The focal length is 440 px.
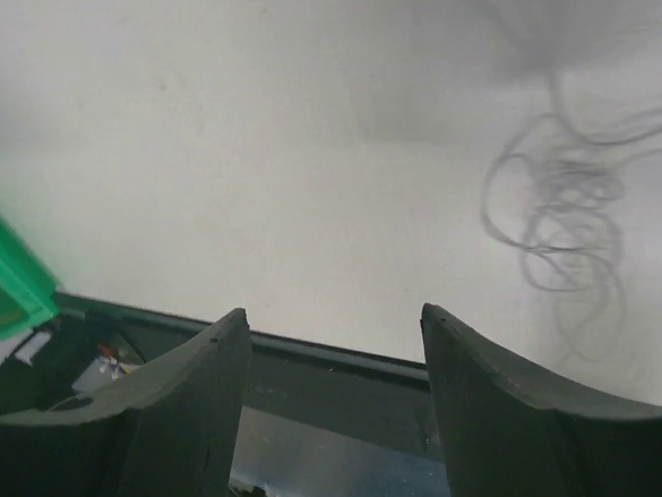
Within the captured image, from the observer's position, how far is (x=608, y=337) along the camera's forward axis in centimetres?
24.7

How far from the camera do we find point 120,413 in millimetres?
65

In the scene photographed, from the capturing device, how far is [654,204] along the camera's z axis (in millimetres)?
187

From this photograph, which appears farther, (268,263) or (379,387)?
(379,387)

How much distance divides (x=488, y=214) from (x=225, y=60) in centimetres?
15.5

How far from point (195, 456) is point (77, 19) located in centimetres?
25.6

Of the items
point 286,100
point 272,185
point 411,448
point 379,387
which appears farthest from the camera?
point 411,448

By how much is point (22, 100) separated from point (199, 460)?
329mm

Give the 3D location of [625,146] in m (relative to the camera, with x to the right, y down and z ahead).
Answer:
(0.120, -0.041, 0.177)

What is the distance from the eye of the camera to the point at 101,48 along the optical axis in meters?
0.254

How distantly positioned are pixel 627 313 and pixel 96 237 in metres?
0.419

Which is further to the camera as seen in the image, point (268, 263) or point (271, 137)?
point (268, 263)

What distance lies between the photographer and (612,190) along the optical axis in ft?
0.625

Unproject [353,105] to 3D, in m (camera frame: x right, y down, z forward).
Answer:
(0.011, -0.069, 0.215)

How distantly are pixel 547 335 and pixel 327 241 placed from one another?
14.8cm

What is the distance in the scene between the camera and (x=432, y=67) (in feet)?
0.614

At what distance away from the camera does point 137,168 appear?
316 mm

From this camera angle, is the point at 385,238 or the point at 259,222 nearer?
the point at 385,238

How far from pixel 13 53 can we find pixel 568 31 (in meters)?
0.319

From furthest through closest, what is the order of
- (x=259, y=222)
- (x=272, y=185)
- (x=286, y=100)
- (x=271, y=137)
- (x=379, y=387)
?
(x=379, y=387)
(x=259, y=222)
(x=272, y=185)
(x=271, y=137)
(x=286, y=100)

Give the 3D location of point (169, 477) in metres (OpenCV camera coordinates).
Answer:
(-0.029, 0.041, 0.079)

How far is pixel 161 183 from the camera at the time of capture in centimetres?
31.8

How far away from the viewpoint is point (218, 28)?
21.6cm
